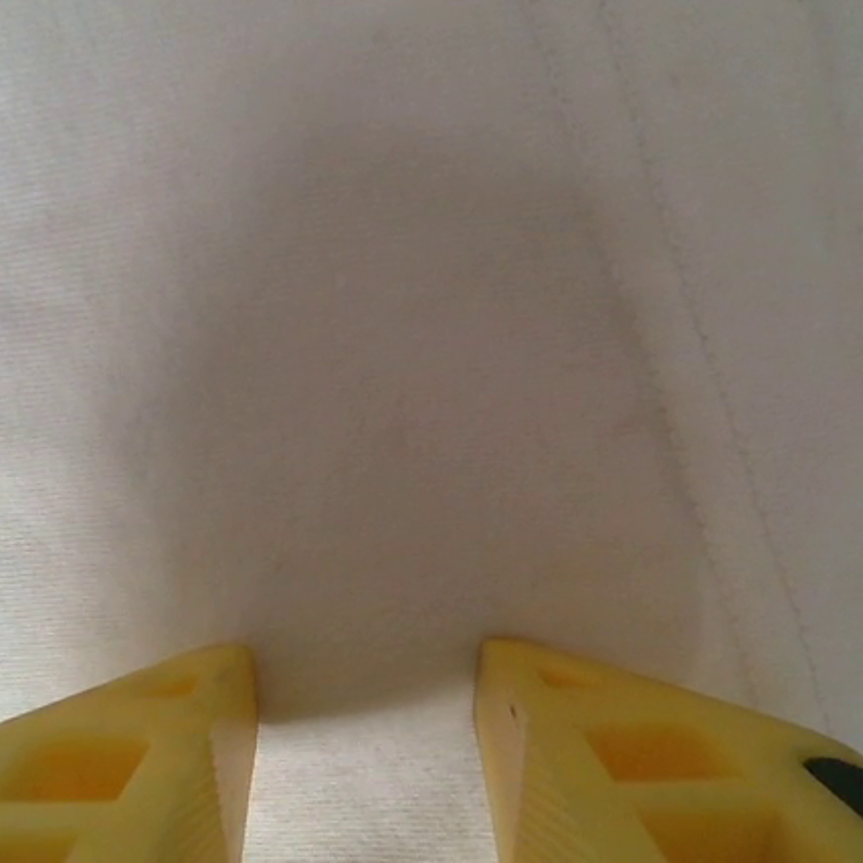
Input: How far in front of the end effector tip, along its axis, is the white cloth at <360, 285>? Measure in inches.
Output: About 0.4 inches along the axis.
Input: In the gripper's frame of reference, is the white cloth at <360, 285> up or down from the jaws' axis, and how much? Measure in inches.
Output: Shift 1.8 inches up.
